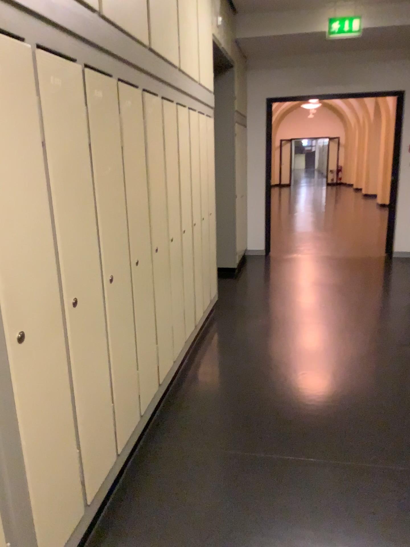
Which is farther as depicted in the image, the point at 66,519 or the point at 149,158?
the point at 149,158

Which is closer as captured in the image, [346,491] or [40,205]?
[40,205]

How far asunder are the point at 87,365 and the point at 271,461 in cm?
108

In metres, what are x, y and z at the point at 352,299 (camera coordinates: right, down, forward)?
(1.46, 0.31, 4.45)

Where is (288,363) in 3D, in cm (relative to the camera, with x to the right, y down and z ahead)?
(60, 68, 321)

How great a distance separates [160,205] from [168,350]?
2.97 feet

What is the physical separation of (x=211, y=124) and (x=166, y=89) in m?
1.22

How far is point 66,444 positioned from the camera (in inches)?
59.6

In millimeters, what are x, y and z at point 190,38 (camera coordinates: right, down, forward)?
(-97, -1572, 3098)

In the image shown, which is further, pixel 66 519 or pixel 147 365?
pixel 147 365

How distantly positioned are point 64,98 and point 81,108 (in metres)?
0.10

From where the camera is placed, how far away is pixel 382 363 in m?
3.16

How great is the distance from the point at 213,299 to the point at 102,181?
2.55m

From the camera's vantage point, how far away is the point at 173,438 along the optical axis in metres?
2.38

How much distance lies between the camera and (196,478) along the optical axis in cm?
207

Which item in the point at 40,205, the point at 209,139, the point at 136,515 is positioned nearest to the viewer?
the point at 40,205

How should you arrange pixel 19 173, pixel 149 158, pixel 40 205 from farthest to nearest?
1. pixel 149 158
2. pixel 40 205
3. pixel 19 173

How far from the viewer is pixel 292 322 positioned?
395 cm

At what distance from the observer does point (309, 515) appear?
1839 millimetres

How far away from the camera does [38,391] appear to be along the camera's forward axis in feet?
4.38

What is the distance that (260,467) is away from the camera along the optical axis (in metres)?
2.13

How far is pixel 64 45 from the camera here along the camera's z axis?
145 centimetres

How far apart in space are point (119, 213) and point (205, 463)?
4.11ft
